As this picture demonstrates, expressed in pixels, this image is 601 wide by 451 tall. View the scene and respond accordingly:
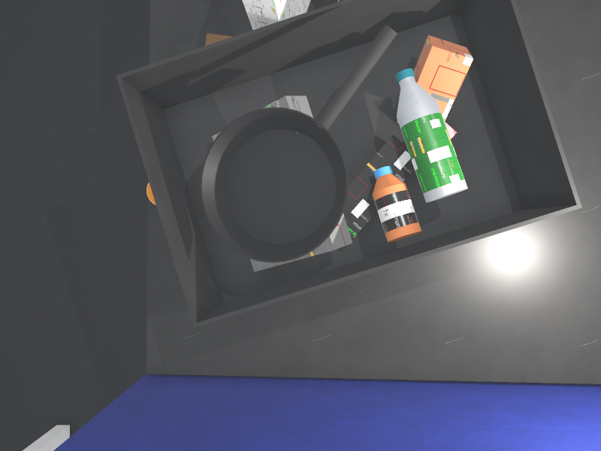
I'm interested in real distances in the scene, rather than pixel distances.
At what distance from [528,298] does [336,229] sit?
411mm

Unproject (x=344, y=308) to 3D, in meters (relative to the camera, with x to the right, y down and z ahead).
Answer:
(0.083, 0.157, 1.019)

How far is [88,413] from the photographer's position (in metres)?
1.897

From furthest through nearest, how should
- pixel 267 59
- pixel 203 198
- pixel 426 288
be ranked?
pixel 426 288 → pixel 267 59 → pixel 203 198

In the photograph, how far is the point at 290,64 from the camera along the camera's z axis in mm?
1001

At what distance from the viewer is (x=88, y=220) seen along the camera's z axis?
6.230ft

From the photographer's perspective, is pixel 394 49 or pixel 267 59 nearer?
pixel 267 59

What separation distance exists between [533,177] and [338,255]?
1.200 ft

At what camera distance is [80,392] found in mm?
1899

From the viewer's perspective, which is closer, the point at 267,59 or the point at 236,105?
the point at 267,59

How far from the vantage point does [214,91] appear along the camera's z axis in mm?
1019

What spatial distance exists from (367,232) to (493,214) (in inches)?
9.35

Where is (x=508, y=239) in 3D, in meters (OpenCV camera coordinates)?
(0.389, 0.026, 1.006)

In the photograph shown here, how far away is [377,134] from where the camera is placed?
101.4 centimetres

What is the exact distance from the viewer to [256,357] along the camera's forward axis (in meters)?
1.026

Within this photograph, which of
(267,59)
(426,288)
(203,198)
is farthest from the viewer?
(426,288)

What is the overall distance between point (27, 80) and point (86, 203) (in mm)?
485

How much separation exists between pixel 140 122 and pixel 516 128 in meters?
0.623

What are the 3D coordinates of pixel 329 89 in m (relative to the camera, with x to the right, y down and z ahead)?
(0.055, -0.257, 1.018)

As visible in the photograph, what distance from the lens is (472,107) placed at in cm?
100.7

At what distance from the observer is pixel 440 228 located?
1009mm

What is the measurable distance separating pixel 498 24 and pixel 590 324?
0.570 m
